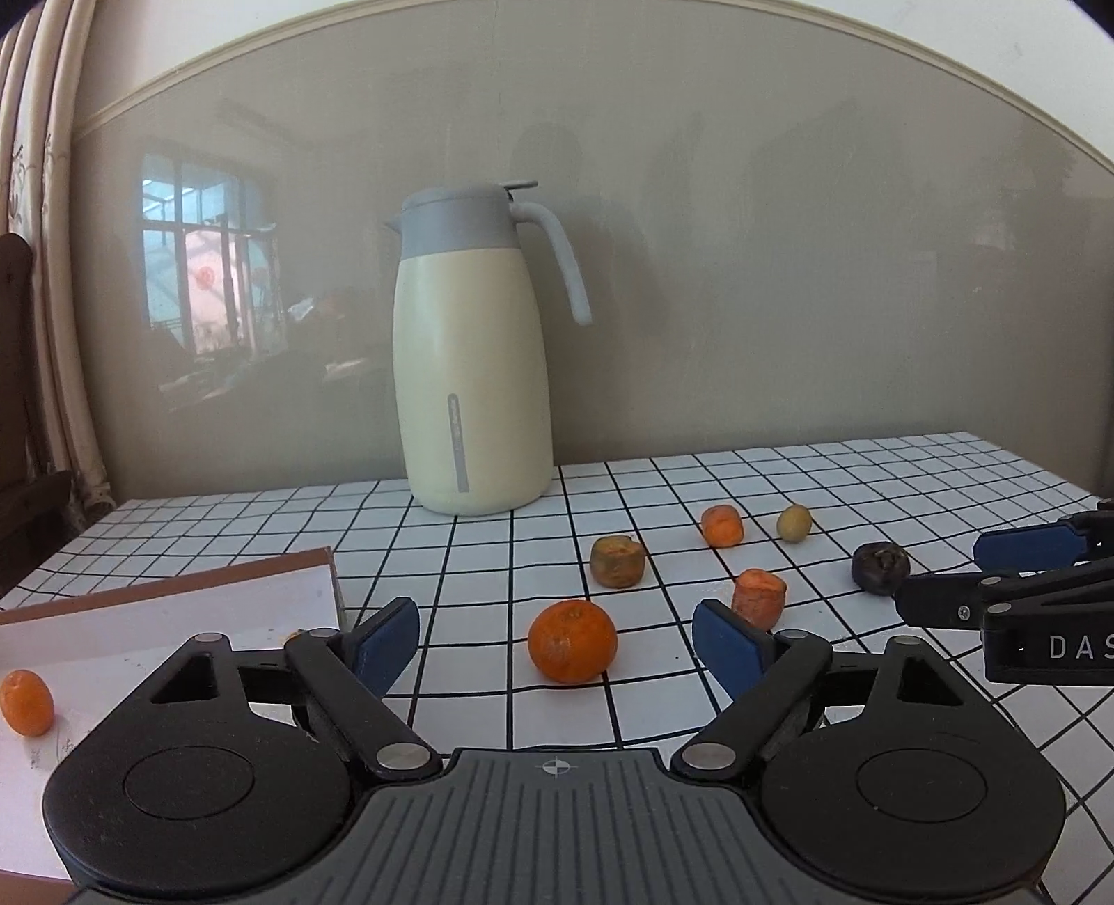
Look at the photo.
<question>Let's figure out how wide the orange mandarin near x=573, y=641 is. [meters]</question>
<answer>0.043 m</answer>
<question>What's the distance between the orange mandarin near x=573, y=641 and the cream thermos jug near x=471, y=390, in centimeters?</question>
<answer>22.9 cm</answer>
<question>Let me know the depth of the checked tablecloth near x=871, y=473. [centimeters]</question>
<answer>45.8 cm</answer>
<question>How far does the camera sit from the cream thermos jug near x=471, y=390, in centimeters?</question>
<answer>39.4 cm</answer>
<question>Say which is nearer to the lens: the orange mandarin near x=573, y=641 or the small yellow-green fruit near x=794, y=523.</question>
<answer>the orange mandarin</answer>
